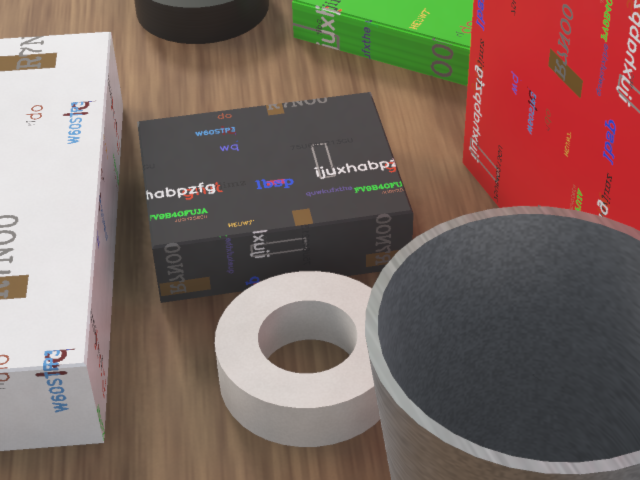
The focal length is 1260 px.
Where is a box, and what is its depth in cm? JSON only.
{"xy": [271, 194], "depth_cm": 44.2}
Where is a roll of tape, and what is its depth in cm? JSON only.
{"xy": [287, 394], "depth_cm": 38.6}
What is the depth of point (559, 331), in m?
0.338
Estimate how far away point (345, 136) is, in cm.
46.5
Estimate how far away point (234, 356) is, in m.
0.398
